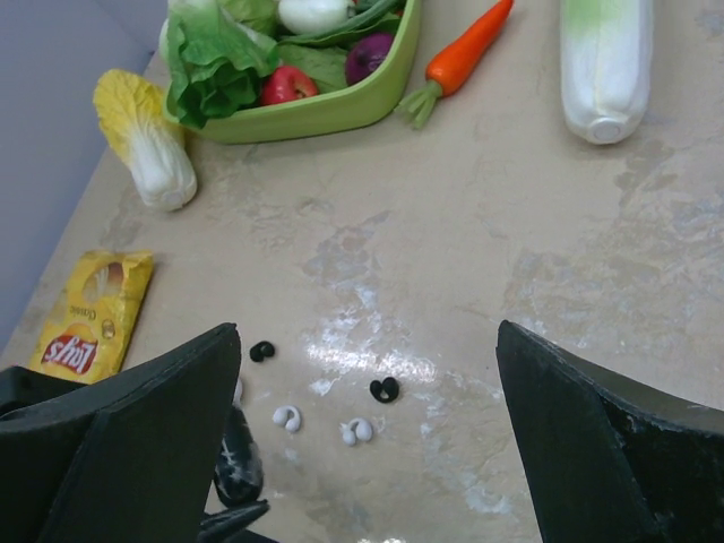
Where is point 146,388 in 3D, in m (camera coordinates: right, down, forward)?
(-0.045, 0.022, 0.088)

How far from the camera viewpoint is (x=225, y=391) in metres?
0.134

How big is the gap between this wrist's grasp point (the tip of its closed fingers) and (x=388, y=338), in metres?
0.283

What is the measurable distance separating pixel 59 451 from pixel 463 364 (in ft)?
1.170

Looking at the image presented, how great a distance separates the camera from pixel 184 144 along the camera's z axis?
0.680m

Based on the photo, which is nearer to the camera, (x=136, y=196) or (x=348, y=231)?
(x=348, y=231)

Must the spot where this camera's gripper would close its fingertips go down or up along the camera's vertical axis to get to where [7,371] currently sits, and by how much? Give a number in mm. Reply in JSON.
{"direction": "down", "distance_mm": 28}

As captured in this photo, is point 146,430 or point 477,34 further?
point 477,34

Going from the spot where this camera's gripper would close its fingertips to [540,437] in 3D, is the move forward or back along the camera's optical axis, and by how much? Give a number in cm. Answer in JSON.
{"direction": "back", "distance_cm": 3.9}

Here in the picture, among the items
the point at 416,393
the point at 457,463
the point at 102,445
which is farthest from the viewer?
the point at 416,393

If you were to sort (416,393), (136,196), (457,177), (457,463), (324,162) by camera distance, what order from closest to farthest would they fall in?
(457,463) → (416,393) → (457,177) → (324,162) → (136,196)

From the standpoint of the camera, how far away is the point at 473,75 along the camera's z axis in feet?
1.693

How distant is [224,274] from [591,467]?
51.2cm

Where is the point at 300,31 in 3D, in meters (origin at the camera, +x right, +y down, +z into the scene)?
(-0.093, -0.324, 0.579)

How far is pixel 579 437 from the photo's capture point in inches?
3.53

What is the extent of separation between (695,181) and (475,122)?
216 millimetres

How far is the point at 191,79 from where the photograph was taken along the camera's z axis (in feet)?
1.551

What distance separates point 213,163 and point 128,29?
42.0 cm

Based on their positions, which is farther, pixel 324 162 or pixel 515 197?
pixel 324 162

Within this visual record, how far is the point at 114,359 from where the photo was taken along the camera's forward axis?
543mm

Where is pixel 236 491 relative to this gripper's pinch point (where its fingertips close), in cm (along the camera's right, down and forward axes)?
(-7.2, 9.8, 9.2)

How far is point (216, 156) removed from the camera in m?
0.641

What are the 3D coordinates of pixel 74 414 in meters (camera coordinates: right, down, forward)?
(-0.049, 0.022, 0.072)

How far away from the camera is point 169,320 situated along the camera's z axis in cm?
55.0

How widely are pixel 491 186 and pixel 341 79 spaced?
24.5 centimetres

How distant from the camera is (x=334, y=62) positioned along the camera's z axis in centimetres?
55.7

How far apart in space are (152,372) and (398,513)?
32.8cm
